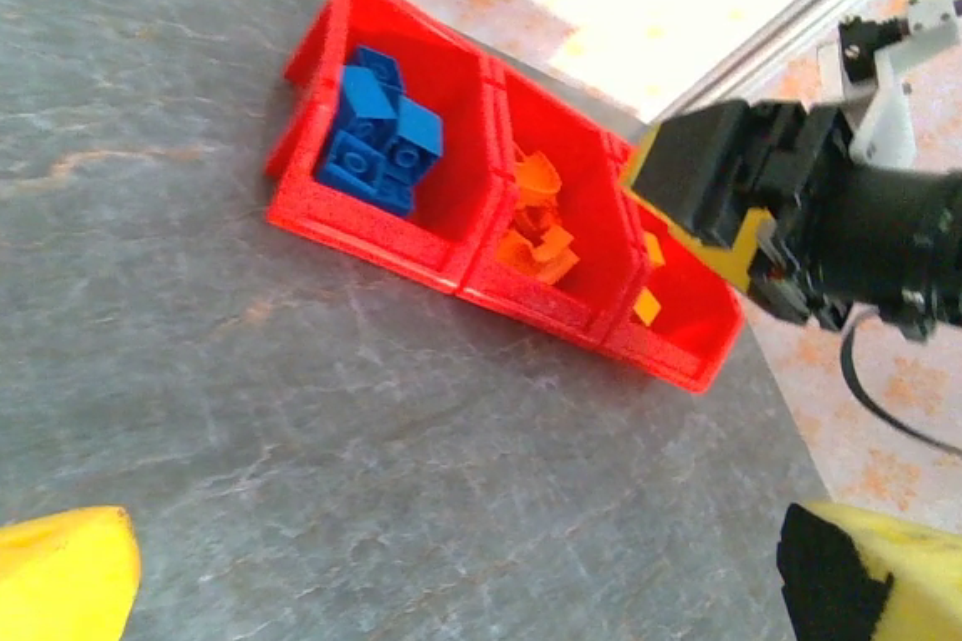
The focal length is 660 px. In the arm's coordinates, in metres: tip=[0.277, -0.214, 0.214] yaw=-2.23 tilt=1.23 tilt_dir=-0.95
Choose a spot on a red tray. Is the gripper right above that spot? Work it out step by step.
Red tray: pixel (363, 233)
Going straight down, the gripper lands: below the image
Offset right in the image ~ 0.065 m
Offset up in the image ~ 0.222 m
Image right, in the arm's axes = (cos(yaw), sin(yaw)) = (cos(-2.23), sin(-2.23)) = (-0.612, -0.790)
Image up, in the arm's axes = (-sin(yaw), cos(yaw)) = (0.790, -0.612)
Move = offset right * image right + offset up * image up = 0.065 * (-0.612, -0.790) + 0.222 * (0.790, -0.612) = (0.136, -0.187) m
Goal = tip + move = (0.277, -0.214) + (0.136, -0.187) = (0.413, -0.401) m
Length of the move = sqrt(0.136**2 + (-0.187)**2) = 0.231 m
Lined up (within 0.02 m)? 0.231 >= 0.02, so no
